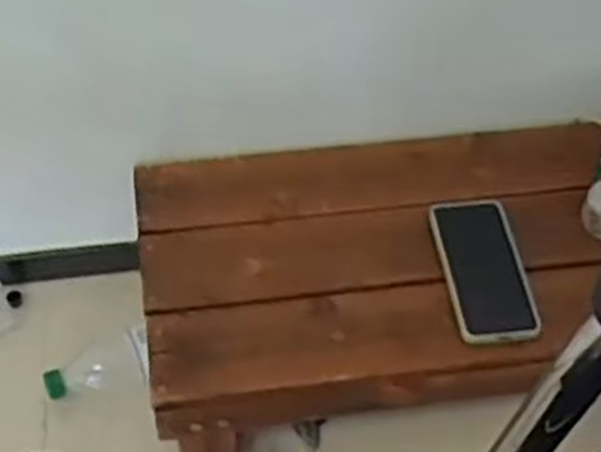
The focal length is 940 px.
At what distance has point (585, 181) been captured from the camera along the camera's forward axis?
3.489 feet

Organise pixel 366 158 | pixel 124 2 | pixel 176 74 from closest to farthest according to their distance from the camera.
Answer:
pixel 124 2, pixel 176 74, pixel 366 158

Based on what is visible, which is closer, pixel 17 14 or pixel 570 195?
pixel 17 14

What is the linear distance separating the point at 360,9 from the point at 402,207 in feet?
0.80

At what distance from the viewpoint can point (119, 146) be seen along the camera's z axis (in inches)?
40.76

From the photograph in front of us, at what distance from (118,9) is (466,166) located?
1.378 ft

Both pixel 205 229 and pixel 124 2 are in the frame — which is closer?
pixel 124 2

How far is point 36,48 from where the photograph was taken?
92.0 cm

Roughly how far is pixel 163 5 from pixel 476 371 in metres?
0.45

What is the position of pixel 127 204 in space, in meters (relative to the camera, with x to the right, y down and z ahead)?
(-0.201, -0.026, 1.095)

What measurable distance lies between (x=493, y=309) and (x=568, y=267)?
18.0 cm

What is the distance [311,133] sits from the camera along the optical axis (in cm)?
105.2

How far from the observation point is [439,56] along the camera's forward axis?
37.07 inches

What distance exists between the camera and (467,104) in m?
1.03

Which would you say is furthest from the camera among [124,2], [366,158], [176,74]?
[366,158]

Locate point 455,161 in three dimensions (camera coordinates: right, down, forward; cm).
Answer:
(17.4, -7.2, 105.7)

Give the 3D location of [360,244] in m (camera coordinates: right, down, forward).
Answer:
(0.063, 0.019, 0.982)

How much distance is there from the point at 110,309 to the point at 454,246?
16.24 inches

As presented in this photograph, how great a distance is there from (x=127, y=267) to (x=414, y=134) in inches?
15.11

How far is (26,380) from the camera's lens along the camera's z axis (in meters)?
1.07

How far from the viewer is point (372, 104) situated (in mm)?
997

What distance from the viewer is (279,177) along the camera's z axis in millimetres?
1041
